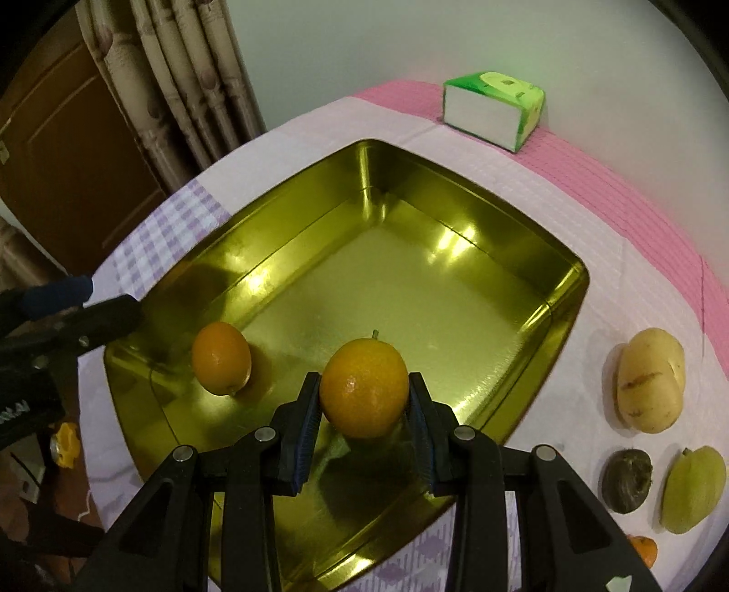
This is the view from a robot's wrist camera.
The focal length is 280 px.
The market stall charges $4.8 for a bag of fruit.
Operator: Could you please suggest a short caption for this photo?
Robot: Gripper and orange fruit at a shiny tray
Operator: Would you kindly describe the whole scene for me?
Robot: A black gripper has a round orange fruit between its fingers above a shiny gold tray, which also contains a smaller orange item. The tray sits on a patterned cloth, with several fruit- or vegetable-like items to the right and a green and white box behind. A curtain and a brown door are visible at the upper left.
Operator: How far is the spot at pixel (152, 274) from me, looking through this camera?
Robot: About 198 mm
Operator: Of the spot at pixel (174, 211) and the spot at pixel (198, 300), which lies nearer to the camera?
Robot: The spot at pixel (198, 300)
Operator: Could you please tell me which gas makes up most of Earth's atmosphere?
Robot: Nitrogen makes up most of Earth's atmosphere.
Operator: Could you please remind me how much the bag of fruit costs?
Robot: The bag of fruit costs $4.8.
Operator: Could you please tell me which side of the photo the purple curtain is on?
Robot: The left, but it's beige-brown, not purple.
